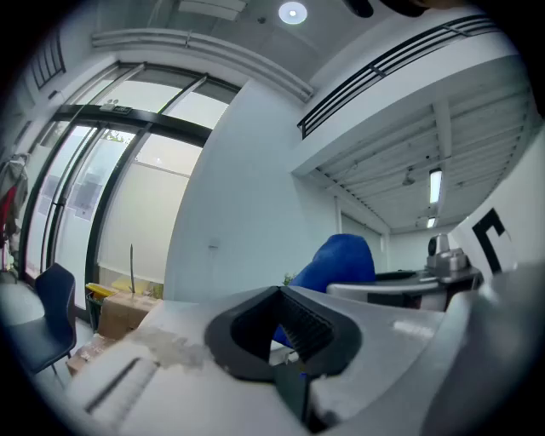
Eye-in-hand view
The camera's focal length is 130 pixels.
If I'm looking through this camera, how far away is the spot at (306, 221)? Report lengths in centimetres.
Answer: 172.0 cm.
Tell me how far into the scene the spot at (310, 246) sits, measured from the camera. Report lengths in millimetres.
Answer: 1658 mm.
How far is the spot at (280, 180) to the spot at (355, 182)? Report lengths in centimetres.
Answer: 148.2 cm.
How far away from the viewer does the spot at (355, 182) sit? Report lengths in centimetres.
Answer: 208.6 cm.
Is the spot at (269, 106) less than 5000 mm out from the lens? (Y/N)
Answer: Y.
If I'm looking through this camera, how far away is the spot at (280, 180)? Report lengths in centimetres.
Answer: 162.6 cm.
